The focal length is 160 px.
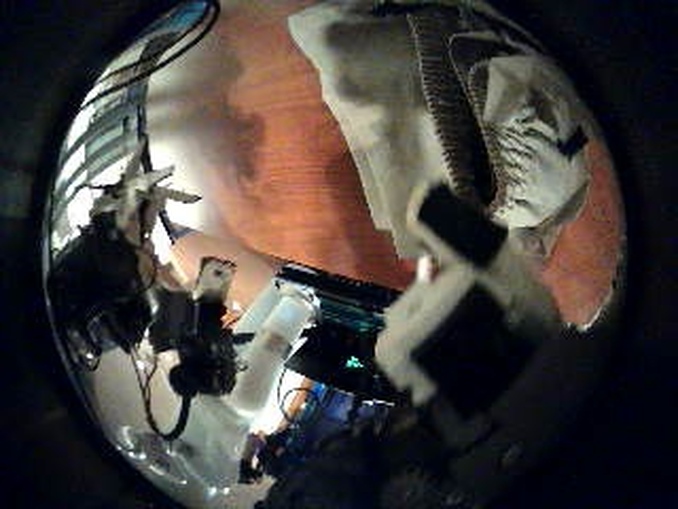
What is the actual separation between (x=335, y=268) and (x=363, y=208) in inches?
3.95

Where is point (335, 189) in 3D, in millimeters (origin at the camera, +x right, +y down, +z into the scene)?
(3, -63, 159)

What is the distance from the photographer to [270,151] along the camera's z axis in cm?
15.8

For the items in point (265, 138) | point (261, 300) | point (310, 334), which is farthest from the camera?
point (261, 300)

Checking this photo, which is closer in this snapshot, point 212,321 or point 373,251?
point 212,321

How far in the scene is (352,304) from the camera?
13.99 inches

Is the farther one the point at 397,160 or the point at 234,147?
the point at 234,147

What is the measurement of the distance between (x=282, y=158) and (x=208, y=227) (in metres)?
0.294

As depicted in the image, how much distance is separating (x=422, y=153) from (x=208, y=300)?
0.199m

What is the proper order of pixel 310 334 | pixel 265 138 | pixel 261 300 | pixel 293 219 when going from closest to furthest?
pixel 265 138, pixel 293 219, pixel 310 334, pixel 261 300

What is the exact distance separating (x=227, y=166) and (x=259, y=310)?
3.181ft

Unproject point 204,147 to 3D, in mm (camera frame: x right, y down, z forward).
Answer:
(-212, -170, 186)

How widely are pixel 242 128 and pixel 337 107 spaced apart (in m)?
0.128

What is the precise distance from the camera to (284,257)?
26.1 cm

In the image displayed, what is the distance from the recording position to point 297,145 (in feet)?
0.473

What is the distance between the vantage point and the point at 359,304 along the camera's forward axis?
349 mm

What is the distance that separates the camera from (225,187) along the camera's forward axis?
0.721 feet

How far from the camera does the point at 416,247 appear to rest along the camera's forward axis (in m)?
0.131

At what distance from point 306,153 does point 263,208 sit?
106 mm

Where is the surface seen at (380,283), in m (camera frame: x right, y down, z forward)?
(0.065, 0.045, 0.213)

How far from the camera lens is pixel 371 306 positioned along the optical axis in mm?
338

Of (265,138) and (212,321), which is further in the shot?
(265,138)

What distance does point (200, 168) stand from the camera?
21.7cm
